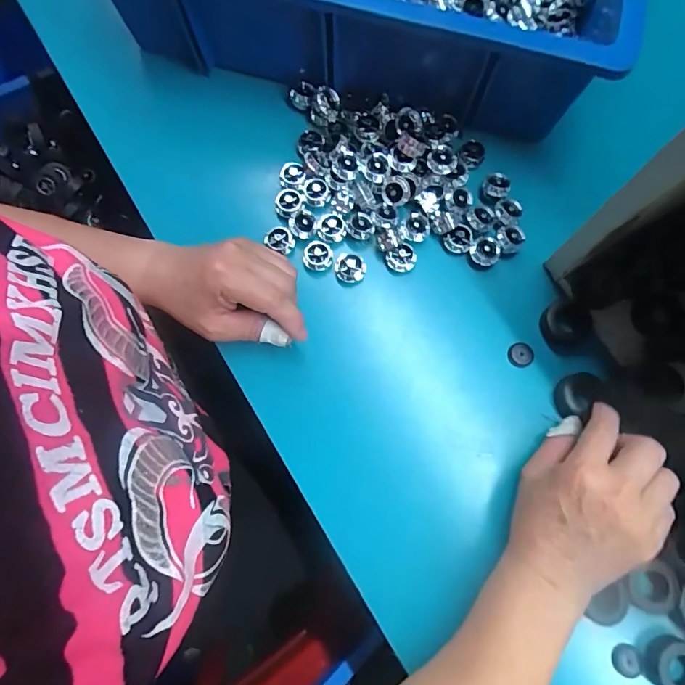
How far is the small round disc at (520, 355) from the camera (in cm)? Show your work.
Edges: (507, 355), (534, 355)
True span ~ 2.3 cm
Apparent span = 534 - 507 = 27 px
Focal length ~ 450 px
Depth = focal length * true span / apparent span = 450 * 2.3 / 27 = 38.3 cm
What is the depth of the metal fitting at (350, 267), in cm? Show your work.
Edges: (333, 269), (366, 269)
True span ~ 2.8 cm
Apparent span = 366 - 333 = 33 px
Depth = focal length * true span / apparent span = 450 * 2.8 / 33 = 38.2 cm
